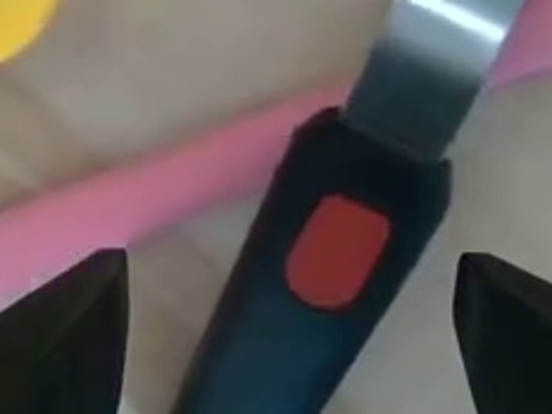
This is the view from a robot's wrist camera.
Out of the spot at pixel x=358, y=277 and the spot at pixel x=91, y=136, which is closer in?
the spot at pixel x=358, y=277
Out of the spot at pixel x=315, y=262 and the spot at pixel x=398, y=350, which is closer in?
the spot at pixel x=315, y=262
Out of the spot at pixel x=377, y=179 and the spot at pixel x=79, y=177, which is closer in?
the spot at pixel x=377, y=179
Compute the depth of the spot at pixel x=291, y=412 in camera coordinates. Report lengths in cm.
roughly 14.0 centimetres
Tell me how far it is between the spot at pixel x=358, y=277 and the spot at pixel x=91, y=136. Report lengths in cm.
roughly 6.1 centimetres
